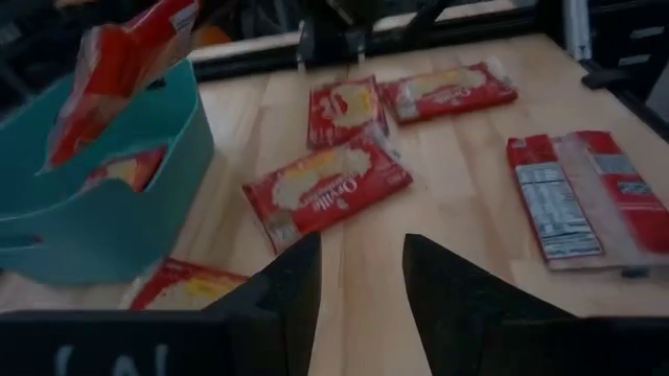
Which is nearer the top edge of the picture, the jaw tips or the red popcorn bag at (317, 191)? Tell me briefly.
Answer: The red popcorn bag at (317, 191) is closer to the top edge than the jaw tips.
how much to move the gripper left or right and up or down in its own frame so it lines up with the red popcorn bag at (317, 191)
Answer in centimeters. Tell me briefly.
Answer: Move 3.2 centimeters to the left and 6.7 centimeters down.
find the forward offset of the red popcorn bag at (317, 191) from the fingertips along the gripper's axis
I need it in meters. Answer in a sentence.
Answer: For the fingertips to be even with the red popcorn bag at (317, 191), the arm must advance 0.240 meters.
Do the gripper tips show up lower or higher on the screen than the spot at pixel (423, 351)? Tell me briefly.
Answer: The gripper tips are higher in the image.
